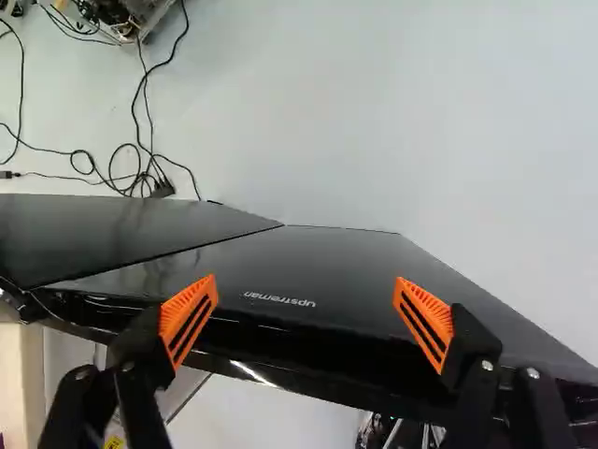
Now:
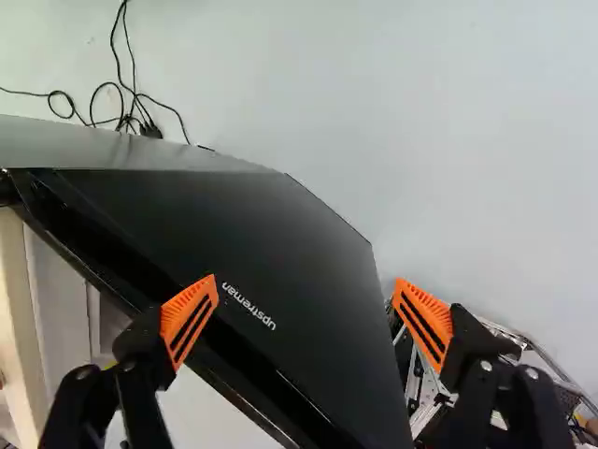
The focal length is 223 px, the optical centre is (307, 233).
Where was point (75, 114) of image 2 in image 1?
[94, 171]
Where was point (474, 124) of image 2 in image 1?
[468, 178]
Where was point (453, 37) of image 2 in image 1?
[441, 102]
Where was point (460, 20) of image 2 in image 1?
[446, 87]
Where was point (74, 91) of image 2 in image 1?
[95, 150]
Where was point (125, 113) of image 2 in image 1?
[142, 171]
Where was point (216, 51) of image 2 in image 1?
[226, 118]
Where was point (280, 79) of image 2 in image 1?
[284, 140]
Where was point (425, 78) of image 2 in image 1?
[417, 137]
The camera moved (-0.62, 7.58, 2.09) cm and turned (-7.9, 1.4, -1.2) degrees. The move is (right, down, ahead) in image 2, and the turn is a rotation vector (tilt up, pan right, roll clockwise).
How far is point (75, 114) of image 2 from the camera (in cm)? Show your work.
In image 1: (94, 171)
Lens distortion: too large to triangulate
Depth ~ 108.6 cm
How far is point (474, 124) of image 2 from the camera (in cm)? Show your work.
In image 1: (468, 178)
Lens distortion: small
Without the rotation = (468, 178) rotated by (7.9, -1.4, 1.2) degrees = (468, 149)
Parallax in y = 149 - 124 = 25 px
Pixels from centre = 149 - 233 = -84 px
Depth = (focal length * move down - pixels from centre * move ahead) / parallax = (223 * 7.58 - (-84) * 2.09) / 25 = (1690.34 - (-175.56)) / 25 = 1865.9 / 25 = 74.6 cm
